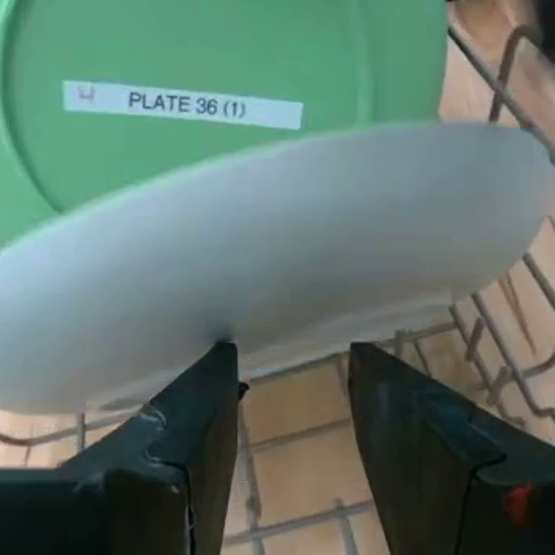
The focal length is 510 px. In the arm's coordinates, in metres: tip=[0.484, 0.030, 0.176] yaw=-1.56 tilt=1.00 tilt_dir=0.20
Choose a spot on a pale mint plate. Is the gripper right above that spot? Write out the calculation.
Pale mint plate: pixel (250, 247)
Where the gripper would land: (376, 517)
Error right in the image ≈ -0.001 m
Error up in the image ≈ 0.007 m
Image right, in the arm's axes = (cos(yaw), sin(yaw)) = (cos(-1.56), sin(-1.56)) = (0.011, -1.000)
Image up, in the arm's axes = (-sin(yaw), cos(yaw)) = (1.000, 0.011)
Move = error right × image right + error up × image up = -0.001 × (0.011, -1.000) + 0.007 × (1.000, 0.011) = (0.007, 0.001) m
New position = tip + move = (0.484, 0.030) + (0.007, 0.001) = (0.491, 0.031) m
Distance to move = √(0.007² + 0.001²) = 0.007 m
Lined up (within 0.02 m)? 0.007 < 0.02, so yes
